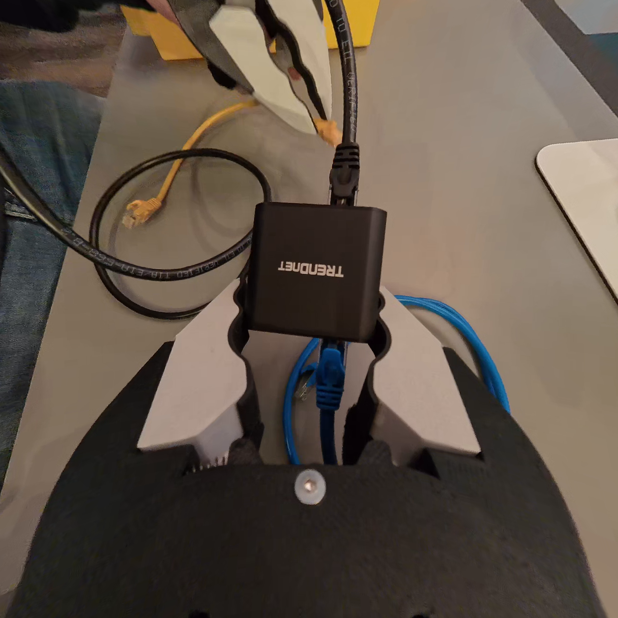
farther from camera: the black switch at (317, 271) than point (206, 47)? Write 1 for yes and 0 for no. 0
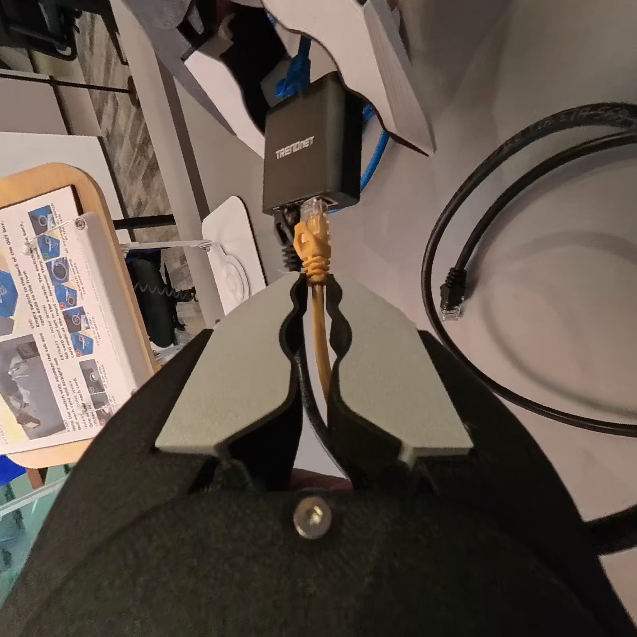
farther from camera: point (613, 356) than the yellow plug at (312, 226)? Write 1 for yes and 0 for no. 1
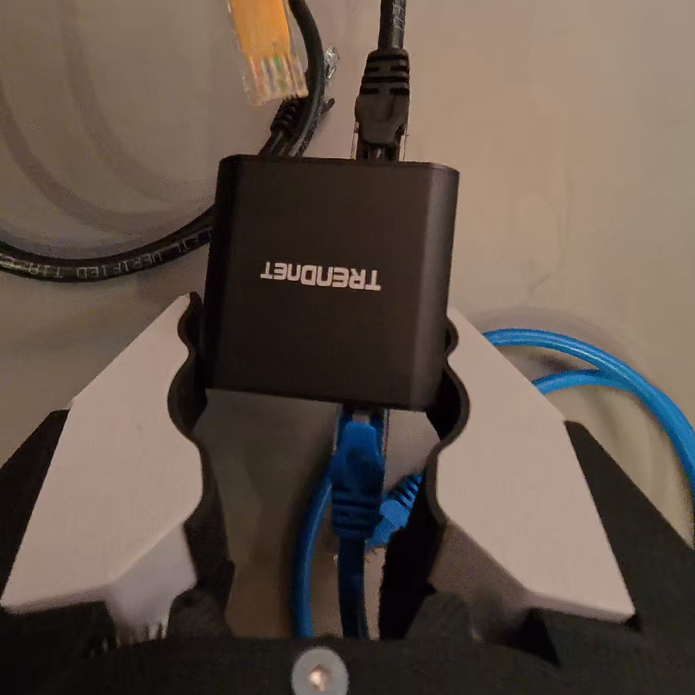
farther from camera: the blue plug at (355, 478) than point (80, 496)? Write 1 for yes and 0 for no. 1
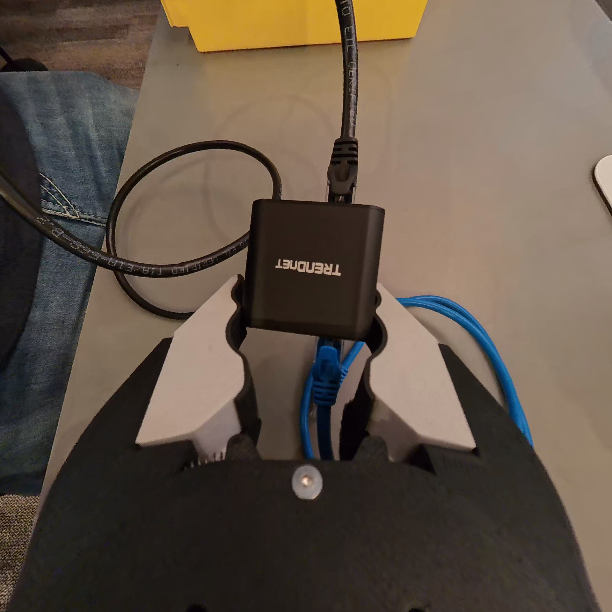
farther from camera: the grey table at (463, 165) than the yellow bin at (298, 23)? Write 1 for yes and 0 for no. 0
